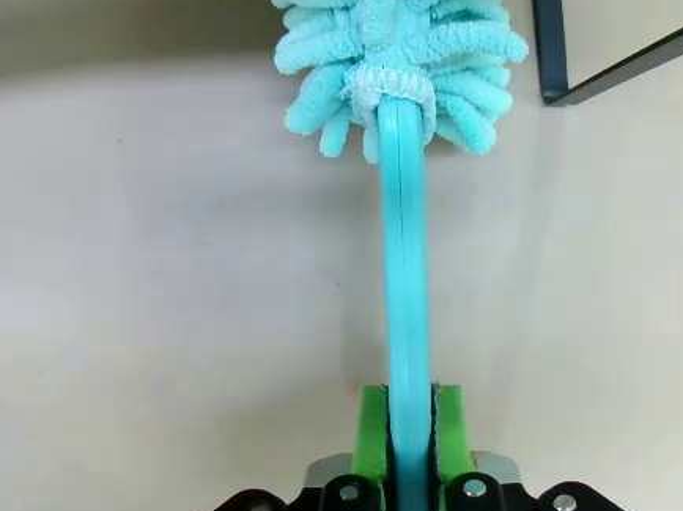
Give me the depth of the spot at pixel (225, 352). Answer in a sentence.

From where the picture was taken, the spot at pixel (225, 352) is about 20.3 centimetres away.

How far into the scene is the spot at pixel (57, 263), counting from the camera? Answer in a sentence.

The spot at pixel (57, 263) has a depth from the camera of 19.9 centimetres.

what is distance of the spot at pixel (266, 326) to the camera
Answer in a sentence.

The distance between the camera and the spot at pixel (266, 326) comes out to 20.3 centimetres.

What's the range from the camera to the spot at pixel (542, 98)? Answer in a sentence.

The depth of the spot at pixel (542, 98) is 20.2 centimetres.

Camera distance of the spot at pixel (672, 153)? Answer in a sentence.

The spot at pixel (672, 153) lies at roughly 20.5 centimetres from the camera.

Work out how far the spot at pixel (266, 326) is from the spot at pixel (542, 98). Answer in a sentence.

In the real scene, the spot at pixel (266, 326) and the spot at pixel (542, 98) are separated by 13.3 centimetres, point to point.

